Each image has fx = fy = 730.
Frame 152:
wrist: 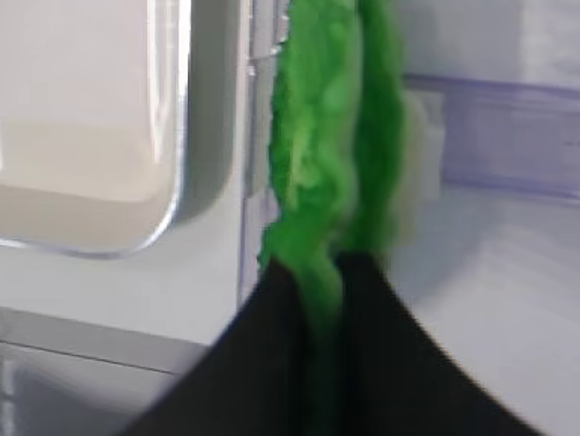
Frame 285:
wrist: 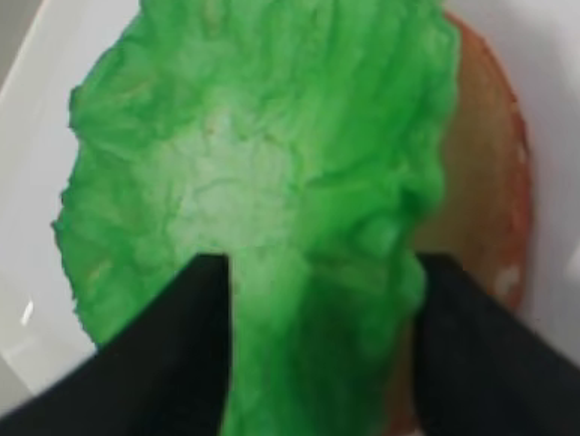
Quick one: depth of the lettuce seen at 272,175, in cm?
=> 11.7
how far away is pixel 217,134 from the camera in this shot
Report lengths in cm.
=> 12.4
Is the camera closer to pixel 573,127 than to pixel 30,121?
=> Yes
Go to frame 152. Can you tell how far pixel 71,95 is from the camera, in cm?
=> 24.4
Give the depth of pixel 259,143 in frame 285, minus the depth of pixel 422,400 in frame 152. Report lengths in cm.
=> 4.2
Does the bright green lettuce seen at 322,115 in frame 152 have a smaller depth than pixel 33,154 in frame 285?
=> Yes
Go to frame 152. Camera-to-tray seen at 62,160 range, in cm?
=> 25.3
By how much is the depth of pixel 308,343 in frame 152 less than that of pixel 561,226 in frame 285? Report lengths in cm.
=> 4.1
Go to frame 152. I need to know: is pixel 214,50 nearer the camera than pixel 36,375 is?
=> Yes
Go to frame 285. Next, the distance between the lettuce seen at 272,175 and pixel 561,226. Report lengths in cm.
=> 6.5
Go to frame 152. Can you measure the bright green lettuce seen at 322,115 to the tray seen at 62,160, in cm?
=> 17.2
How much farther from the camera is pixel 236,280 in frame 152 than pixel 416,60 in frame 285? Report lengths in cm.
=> 14.4
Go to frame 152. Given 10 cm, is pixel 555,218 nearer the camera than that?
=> No
